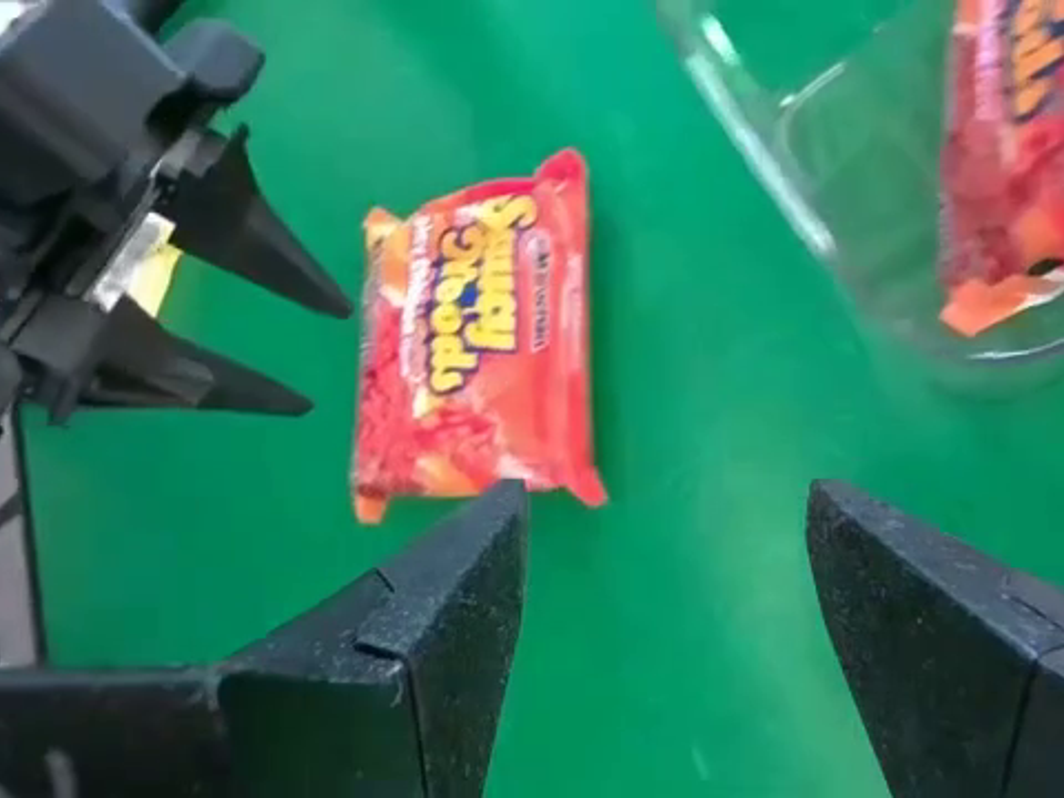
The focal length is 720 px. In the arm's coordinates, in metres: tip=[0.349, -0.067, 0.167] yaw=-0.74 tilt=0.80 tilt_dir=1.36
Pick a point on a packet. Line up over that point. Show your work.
Packet: pixel (475, 369)
Where the gripper would land: (865, 578)
Gap right in the picture ~ -0.140 m
Gap up in the picture ~ 0.085 m
Picture right, in the arm's axes = (cos(yaw), sin(yaw)) = (cos(-0.74), sin(-0.74)) = (0.738, -0.674)
Picture up, in the arm's axes = (-sin(yaw), cos(yaw)) = (0.674, 0.738)
Move = gap right * picture right + gap up * picture up = -0.140 * (0.738, -0.674) + 0.085 * (0.674, 0.738) = (-0.046, 0.157) m
New position = tip + move = (0.349, -0.067) + (-0.046, 0.157) = (0.303, 0.090) m
Length of the move = sqrt((-0.046)**2 + 0.157**2) = 0.164 m
Lined up before moving (within 0.02 m)? 0.164 >= 0.02, so no
